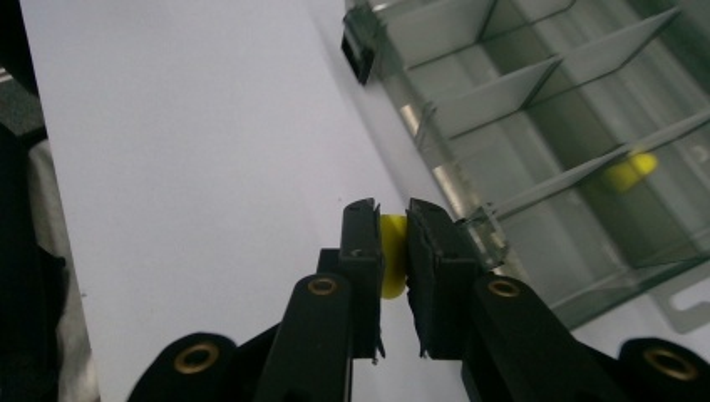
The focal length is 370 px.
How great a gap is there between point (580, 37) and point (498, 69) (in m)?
0.057

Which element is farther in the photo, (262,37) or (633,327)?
(262,37)

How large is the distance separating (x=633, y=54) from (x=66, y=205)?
0.307 m

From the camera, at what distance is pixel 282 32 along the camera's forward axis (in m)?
0.218

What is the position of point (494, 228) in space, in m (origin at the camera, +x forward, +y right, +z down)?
(0.138, 0.053, 0.011)

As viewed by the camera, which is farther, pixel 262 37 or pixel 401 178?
pixel 262 37

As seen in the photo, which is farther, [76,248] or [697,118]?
[76,248]

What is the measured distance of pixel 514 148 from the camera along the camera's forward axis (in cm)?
18.9

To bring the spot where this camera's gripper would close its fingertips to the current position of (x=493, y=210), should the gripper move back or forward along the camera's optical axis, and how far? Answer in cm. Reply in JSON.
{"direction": "forward", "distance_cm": 2.7}

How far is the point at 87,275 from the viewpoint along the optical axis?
17.6cm

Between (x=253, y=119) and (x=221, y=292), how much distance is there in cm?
9.3

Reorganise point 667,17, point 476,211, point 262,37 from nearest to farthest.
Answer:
point 476,211, point 667,17, point 262,37

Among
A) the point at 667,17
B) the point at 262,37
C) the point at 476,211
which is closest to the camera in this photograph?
the point at 476,211

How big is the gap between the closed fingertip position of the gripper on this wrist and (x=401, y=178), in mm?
78

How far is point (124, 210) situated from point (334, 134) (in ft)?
0.377

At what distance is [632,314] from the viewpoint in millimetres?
164

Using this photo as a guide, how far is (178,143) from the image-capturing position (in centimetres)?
19.7

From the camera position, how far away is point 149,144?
0.197 metres

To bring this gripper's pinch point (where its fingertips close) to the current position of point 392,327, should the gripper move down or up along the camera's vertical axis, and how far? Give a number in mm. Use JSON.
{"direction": "down", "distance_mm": 51}

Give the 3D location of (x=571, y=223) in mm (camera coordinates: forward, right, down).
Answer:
(176, 106, 11)

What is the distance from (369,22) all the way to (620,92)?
0.144m

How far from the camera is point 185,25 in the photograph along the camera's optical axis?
222 millimetres

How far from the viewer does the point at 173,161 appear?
0.194m

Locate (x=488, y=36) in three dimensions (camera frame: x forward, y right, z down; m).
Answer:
(0.197, 0.073, -0.090)

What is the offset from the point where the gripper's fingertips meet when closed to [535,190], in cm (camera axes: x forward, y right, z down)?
(3.0, 6.2, -1.1)

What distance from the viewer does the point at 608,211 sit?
0.165 metres

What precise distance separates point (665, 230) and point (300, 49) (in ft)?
0.648
